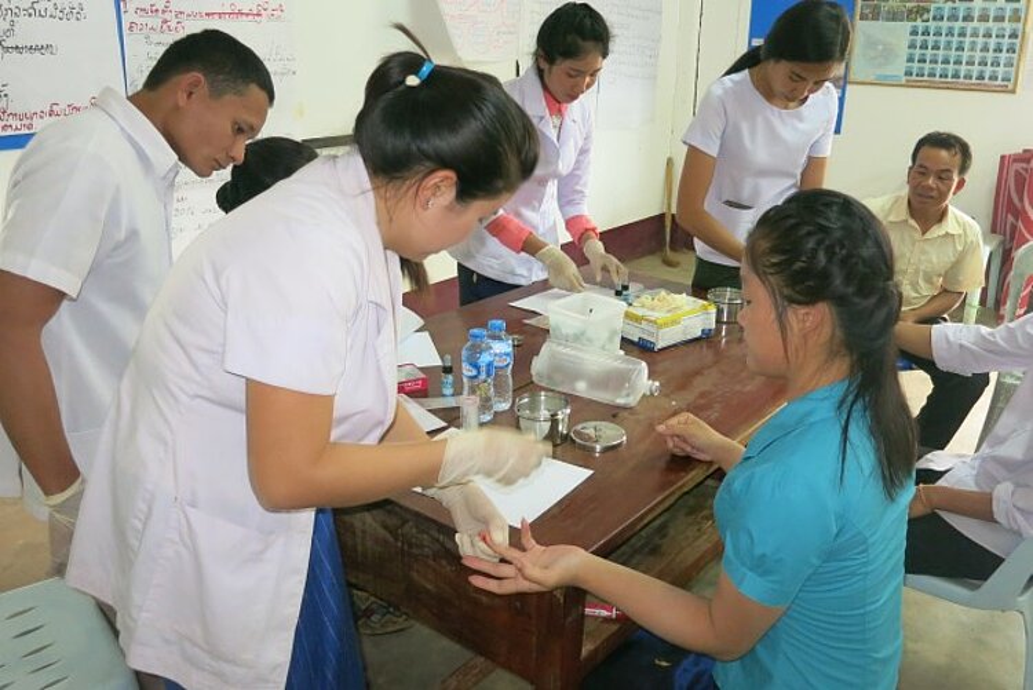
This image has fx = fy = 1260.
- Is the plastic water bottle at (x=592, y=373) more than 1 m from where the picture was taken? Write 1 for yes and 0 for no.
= 1
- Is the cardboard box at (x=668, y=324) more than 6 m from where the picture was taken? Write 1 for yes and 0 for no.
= 0
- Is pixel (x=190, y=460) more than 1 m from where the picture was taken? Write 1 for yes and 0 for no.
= 1
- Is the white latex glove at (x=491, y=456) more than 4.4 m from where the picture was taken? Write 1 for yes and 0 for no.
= 0
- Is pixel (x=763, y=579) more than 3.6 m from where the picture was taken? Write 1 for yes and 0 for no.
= 0
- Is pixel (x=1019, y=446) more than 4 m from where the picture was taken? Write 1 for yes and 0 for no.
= 0
